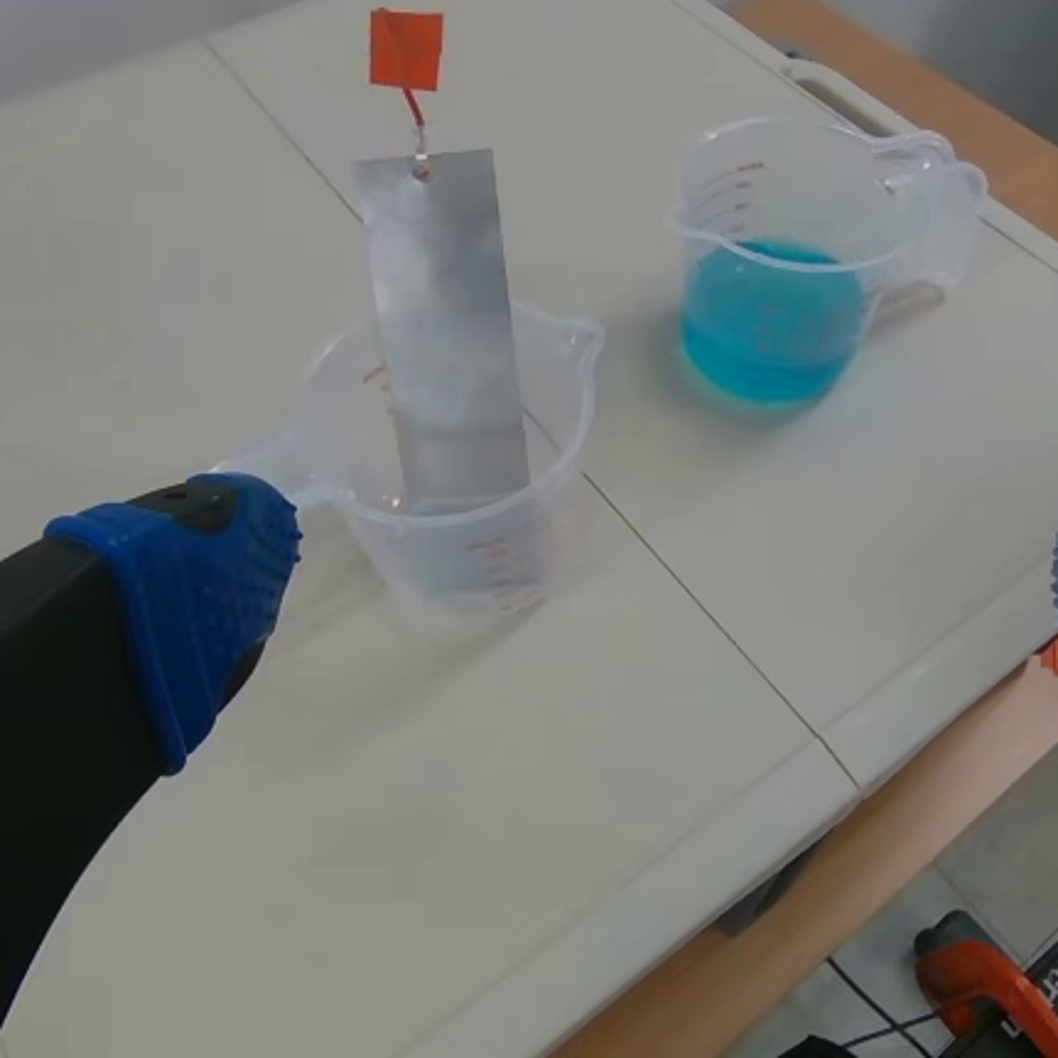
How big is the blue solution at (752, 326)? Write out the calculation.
Actual size ≈ 7.1 cm
Edges: (684, 314), (856, 346)
Size in pixels = √((856 - 684)² + (346 - 314)²) = 175 px
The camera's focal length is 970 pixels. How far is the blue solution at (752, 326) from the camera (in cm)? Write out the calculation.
Depth = focal length · actual size / size in pixels = 970 · 7.1 / 175 = 39.4 cm
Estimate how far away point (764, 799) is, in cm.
31.6
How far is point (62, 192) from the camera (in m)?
0.485
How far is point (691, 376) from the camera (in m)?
0.420
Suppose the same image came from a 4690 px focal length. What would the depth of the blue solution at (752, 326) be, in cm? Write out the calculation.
Depth = focal length · actual size / size in pixels = 4690 · 7.1 / 175 = 190.3 cm
